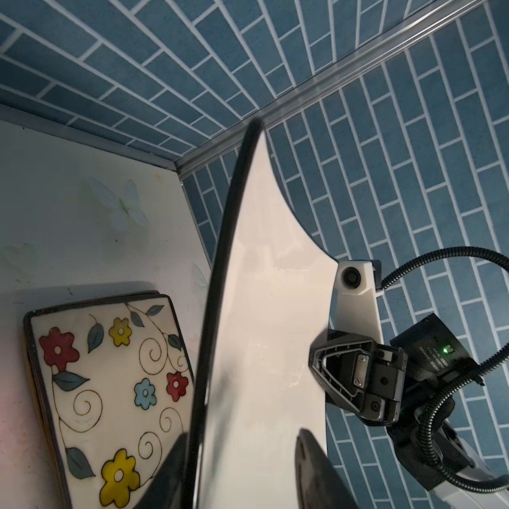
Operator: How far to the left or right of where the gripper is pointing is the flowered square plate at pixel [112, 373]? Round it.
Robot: Left by 16 centimeters.
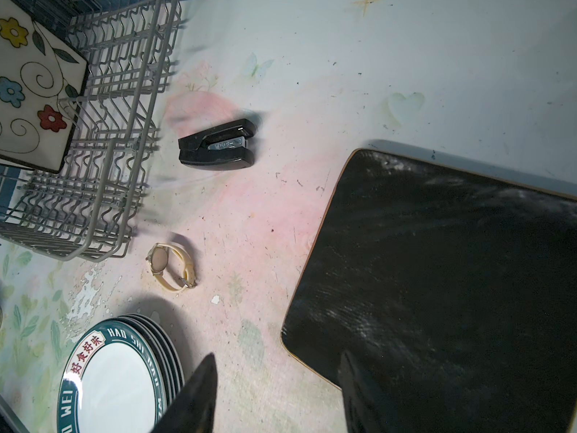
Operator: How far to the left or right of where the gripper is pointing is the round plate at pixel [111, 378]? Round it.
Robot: Left by 21 centimeters.
